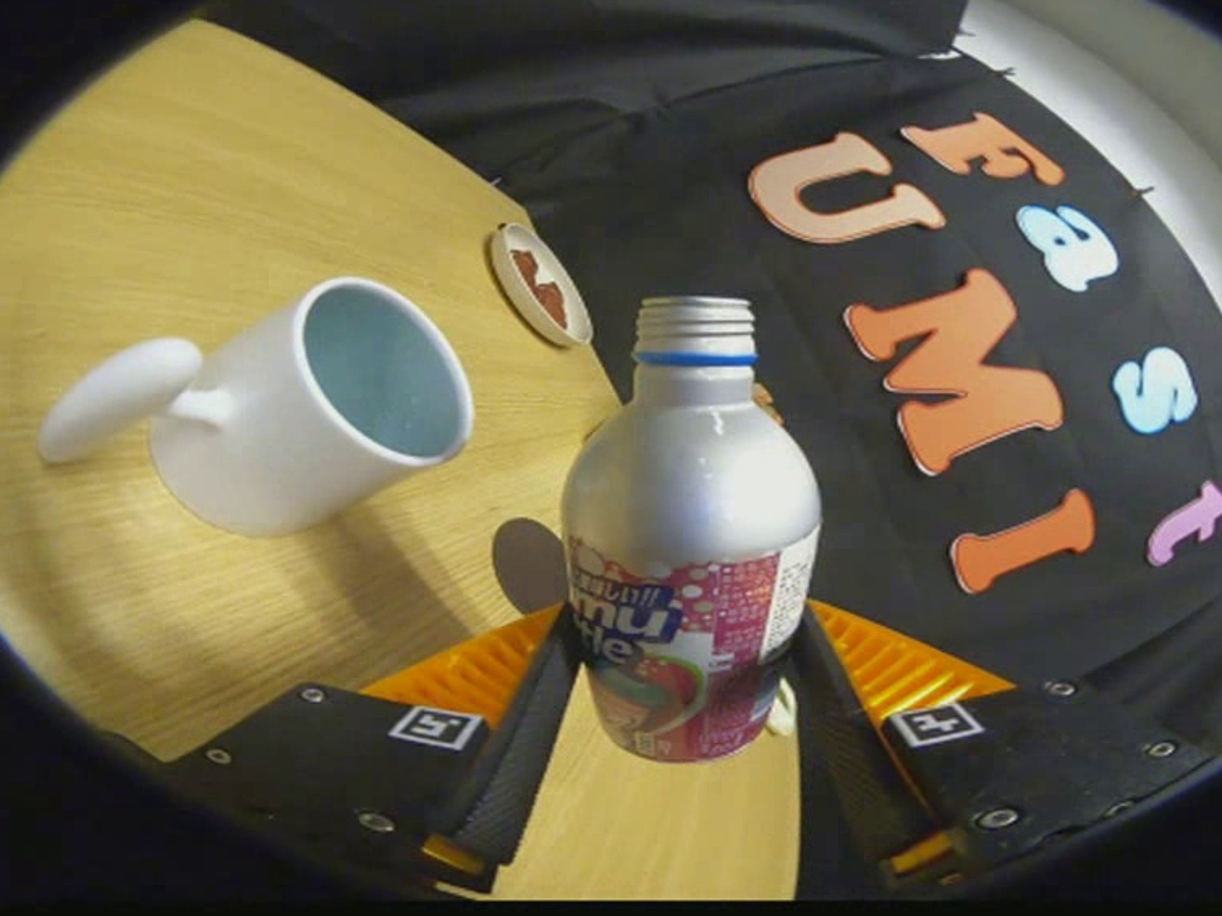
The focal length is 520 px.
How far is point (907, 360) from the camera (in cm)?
75.9
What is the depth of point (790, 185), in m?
0.833
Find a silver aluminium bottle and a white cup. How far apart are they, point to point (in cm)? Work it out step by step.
Silver aluminium bottle: at (690, 505), depth ≈ 10.6 cm
White cup: at (308, 408), depth ≈ 11.2 cm
Gap across the image ≈ 10.1 cm
Depth gap = 11.2 - 10.6 = 0.6 cm
Distance = √(gap across the image² + depth gap²) = √(10.1² + 0.6²) = 10.1 cm
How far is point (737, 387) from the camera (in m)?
0.118
